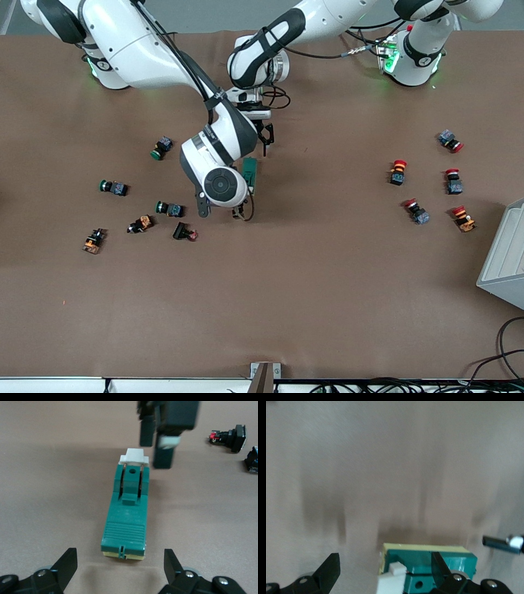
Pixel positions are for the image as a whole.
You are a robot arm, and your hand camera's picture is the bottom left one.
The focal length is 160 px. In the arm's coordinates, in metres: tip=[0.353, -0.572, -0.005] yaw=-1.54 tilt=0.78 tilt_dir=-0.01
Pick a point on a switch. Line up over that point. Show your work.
Switch: pixel (125, 510)
Going straight down, the gripper lands at: (120, 558)
Offset right in the picture ≈ 0.005 m
Offset up in the picture ≈ 0.044 m
Picture right, in the arm's axes = (cos(yaw), sin(yaw)) = (cos(-1.54), sin(-1.54)) = (0.031, -1.000)
Picture up, in the arm's axes = (-sin(yaw), cos(yaw)) = (1.000, 0.031)
Move = offset right × picture right + offset up × picture up = 0.005 × (0.031, -1.000) + 0.044 × (1.000, 0.031) = (0.044, -0.004) m
New position = tip + move = (0.353, -0.572) + (0.044, -0.004) = (0.397, -0.576) m
Length of the move = √(0.044² + (-0.004)²) = 0.044 m
Lined up before moving (within 0.02 m)? 0.044 ≥ 0.02, so no
